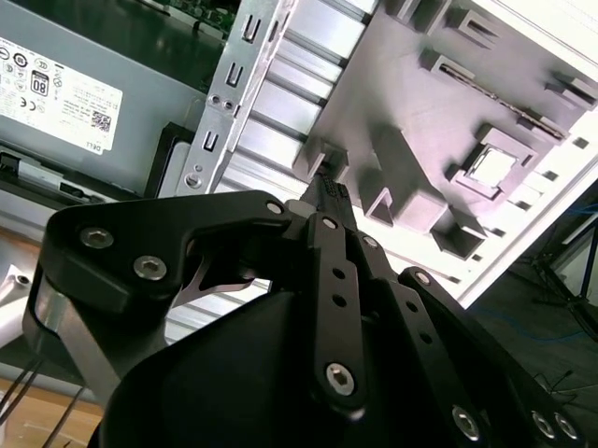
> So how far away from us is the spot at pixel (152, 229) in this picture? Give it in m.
roughly 0.085 m
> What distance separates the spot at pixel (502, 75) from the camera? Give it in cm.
roughly 32.6 cm
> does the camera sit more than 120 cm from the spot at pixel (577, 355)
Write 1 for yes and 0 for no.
1
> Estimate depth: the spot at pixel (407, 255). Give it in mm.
roughly 444 mm
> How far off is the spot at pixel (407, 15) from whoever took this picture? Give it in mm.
roughly 297 mm
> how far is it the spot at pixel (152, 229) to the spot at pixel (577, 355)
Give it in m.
roughly 2.311 m
